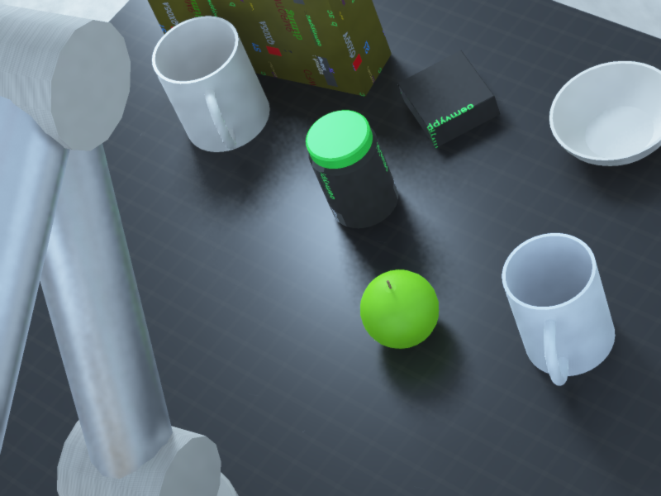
What's the camera depth reading for the surface at (211, 402)? No need to be exact.
Answer:
6 ft
Which lies at a shorter distance from the camera: the mug seen at (568, 324) or the surface at (235, 79)?
Answer:
the mug seen at (568, 324)
Can you measure the mug seen at (568, 324) to the jar seen at (351, 169)? No need to be exact.
Answer:
1 ft
For this image, determine the depth of the jar seen at (351, 169). No need to be exact.
Answer:
6 ft
Taking 3 ft as the threshold, is the bowl seen at (610, 113) beyond it from the camera? Yes or no?
Answer:
yes
